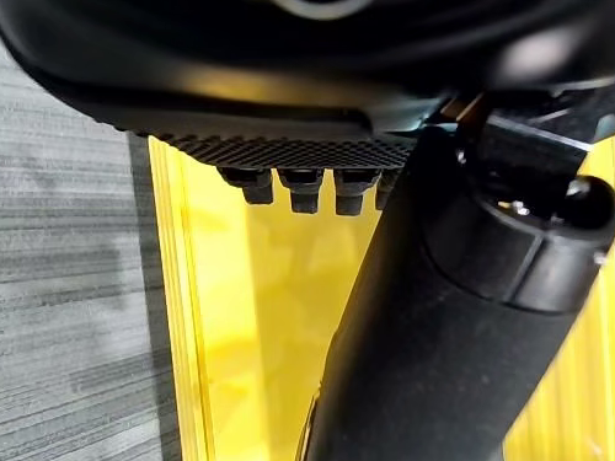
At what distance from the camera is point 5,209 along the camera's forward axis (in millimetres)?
501

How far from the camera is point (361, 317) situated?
3.22 inches

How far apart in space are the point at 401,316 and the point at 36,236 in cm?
58.2

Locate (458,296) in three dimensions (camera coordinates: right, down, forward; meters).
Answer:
(0.028, 0.012, 0.066)

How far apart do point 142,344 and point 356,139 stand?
62.3 cm

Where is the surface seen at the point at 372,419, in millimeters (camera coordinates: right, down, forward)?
(16, 46, 89)

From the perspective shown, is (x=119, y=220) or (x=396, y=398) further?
(x=119, y=220)

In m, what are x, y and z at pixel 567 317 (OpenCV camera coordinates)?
(0.048, 0.016, 0.065)

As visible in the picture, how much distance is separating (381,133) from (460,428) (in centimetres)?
6.6

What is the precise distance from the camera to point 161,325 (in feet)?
2.039

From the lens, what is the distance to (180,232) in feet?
1.432

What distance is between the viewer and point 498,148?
2.30 inches

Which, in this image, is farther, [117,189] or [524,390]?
[117,189]

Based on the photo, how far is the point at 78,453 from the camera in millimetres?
538

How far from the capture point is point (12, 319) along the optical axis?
50.0cm

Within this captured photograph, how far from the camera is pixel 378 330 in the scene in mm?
77

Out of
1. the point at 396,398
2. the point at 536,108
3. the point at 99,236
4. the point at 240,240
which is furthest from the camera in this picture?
the point at 99,236

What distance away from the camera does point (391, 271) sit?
73 mm

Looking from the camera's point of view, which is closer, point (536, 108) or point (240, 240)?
point (536, 108)

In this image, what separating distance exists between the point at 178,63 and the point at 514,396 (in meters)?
0.086

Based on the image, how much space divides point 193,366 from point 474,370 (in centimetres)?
42.7

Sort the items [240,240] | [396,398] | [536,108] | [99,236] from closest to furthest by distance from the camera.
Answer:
1. [536,108]
2. [396,398]
3. [240,240]
4. [99,236]

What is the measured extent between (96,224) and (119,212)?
3.6 centimetres
